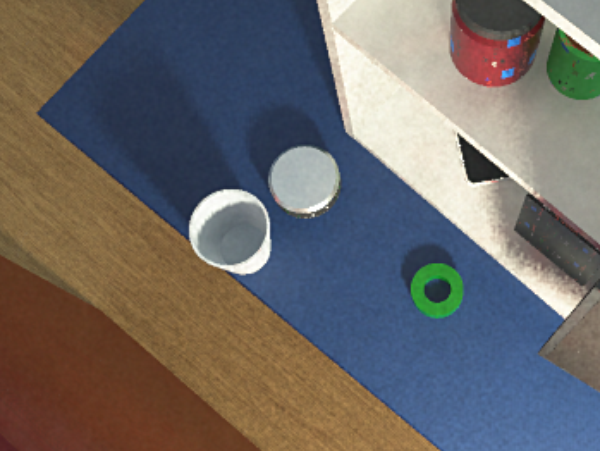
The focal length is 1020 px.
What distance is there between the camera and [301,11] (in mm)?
1305

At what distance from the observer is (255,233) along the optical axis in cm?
123.5

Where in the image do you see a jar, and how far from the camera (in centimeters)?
(492, 30), 79.7 centimeters

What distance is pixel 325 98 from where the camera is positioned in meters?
1.272

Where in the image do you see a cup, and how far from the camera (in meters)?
(231, 231), 1.239 meters

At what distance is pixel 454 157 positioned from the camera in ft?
3.996

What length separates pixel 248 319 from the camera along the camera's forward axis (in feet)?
6.349

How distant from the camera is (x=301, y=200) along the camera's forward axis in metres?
1.206

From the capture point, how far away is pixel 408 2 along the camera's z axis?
932 millimetres
